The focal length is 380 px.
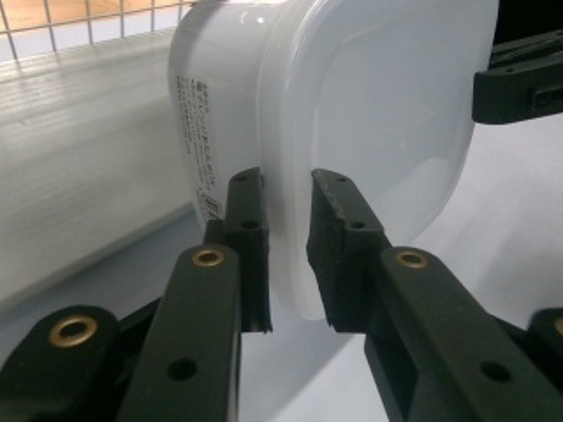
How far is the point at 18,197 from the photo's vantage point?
7.12 inches

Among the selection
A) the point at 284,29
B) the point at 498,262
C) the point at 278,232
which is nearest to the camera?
the point at 284,29

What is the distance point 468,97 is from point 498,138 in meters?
0.239

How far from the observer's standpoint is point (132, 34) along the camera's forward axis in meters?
0.295

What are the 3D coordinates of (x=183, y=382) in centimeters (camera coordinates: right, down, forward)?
(-1.2, 2.1, 4.7)

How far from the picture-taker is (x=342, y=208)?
8.9 centimetres

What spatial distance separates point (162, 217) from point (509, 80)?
0.558ft

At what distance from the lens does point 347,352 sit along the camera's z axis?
19.9 cm

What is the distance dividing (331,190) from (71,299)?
0.141m

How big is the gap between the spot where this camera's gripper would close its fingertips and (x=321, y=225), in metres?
0.015

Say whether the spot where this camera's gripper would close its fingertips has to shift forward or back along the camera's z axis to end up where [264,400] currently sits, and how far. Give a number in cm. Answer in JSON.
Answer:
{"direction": "forward", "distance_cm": 6.1}

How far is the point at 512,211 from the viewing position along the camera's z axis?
0.313 m

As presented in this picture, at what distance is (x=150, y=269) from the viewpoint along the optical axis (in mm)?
193

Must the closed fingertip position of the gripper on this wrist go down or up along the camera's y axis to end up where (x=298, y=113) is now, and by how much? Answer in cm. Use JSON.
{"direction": "up", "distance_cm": 2.9}

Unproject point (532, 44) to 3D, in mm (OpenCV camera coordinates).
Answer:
(110, -73, 173)

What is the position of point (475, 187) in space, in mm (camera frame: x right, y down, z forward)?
(158, -19, 319)

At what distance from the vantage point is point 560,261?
0.962 ft

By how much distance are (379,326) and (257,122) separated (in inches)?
2.50

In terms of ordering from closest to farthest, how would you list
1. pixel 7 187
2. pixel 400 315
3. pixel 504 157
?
pixel 400 315 < pixel 7 187 < pixel 504 157

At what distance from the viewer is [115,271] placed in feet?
0.613

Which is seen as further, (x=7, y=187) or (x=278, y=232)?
(x=7, y=187)

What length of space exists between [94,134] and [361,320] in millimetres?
197

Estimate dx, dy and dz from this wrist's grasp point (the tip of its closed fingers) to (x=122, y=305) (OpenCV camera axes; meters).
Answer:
(-0.080, 0.043, 0.066)

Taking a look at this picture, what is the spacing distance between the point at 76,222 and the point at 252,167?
0.373 ft

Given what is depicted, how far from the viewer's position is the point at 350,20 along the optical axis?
0.363 ft

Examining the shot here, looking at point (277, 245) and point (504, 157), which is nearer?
point (277, 245)
